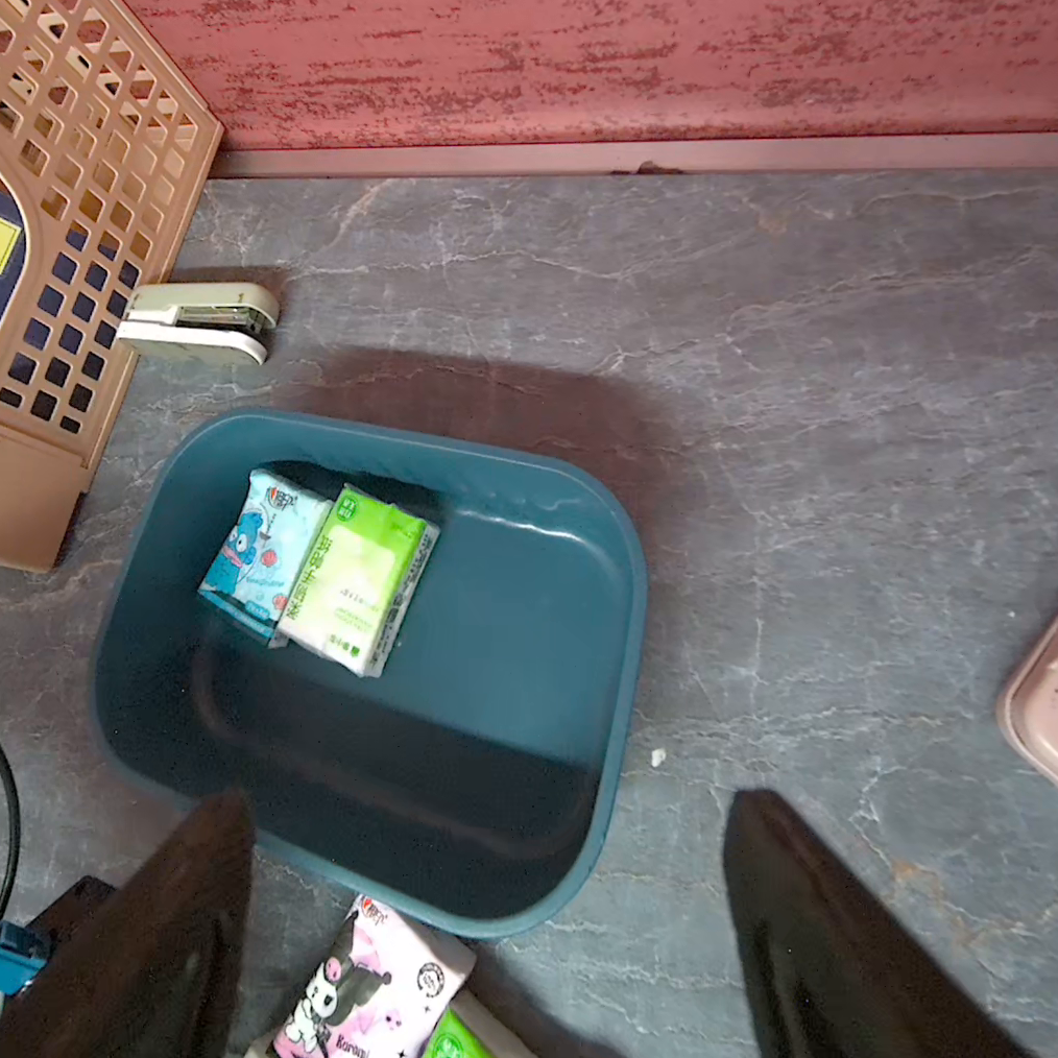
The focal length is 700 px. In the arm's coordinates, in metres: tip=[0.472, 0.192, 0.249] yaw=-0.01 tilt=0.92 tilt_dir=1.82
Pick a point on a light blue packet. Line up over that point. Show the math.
Light blue packet: pixel (263, 545)
Spot straight below the gripper: (657, 790)
Gap right in the picture ≈ -0.181 m
Gap up in the picture ≈ 0.102 m
Picture right, in the arm's axes = (cos(yaw), sin(yaw)) = (cos(-0.01), sin(-0.01)) = (1.000, -0.010)
Picture up, in the arm's axes = (-sin(yaw), cos(yaw)) = (0.010, 1.000)
Move = gap right · picture right + gap up · picture up = -0.181 · (1.000, -0.010) + 0.102 · (0.010, 1.000) = (-0.180, 0.104) m
Goal = tip + move = (0.472, 0.192) + (-0.180, 0.104) = (0.292, 0.296) m
Length of the move = √((-0.180)² + 0.104²) = 0.208 m
Lined up already (within 0.02 m)? 0.208 ≥ 0.02, so no
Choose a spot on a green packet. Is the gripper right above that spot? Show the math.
Green packet: pixel (355, 583)
Spot straight below the gripper: (657, 790)
Gap right in the picture ≈ -0.130 m
Gap up in the picture ≈ 0.082 m
Picture right, in the arm's axes = (cos(yaw), sin(yaw)) = (cos(-0.01), sin(-0.01)) = (1.000, -0.010)
Picture up, in the arm's axes = (-sin(yaw), cos(yaw)) = (0.010, 1.000)
Move = gap right · picture right + gap up · picture up = -0.130 · (1.000, -0.010) + 0.082 · (0.010, 1.000) = (-0.129, 0.083) m
Goal = tip + move = (0.472, 0.192) + (-0.129, 0.083) = (0.343, 0.275) m
Length of the move = √((-0.129)² + 0.083²) = 0.153 m
Lined up (within 0.02 m)? 0.153 ≥ 0.02, so no
